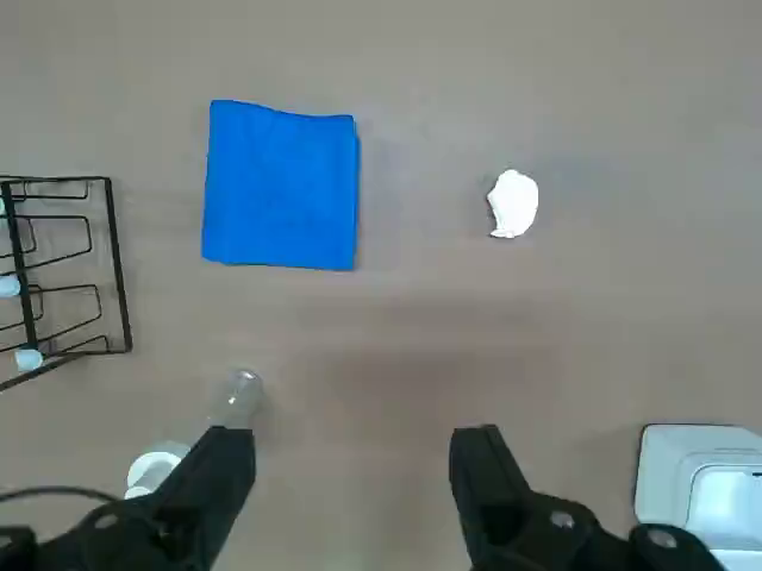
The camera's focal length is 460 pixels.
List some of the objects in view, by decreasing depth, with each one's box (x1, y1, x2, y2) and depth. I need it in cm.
1. white plastic container: [635, 425, 762, 571], 61.9 cm
2. black wire rack: [0, 176, 133, 393], 57.3 cm
3. clear plastic bottle: [125, 369, 264, 498], 56.1 cm
4. blue cloth: [201, 100, 360, 270], 55.2 cm
5. crumpled white tissue: [487, 169, 538, 238], 54.4 cm

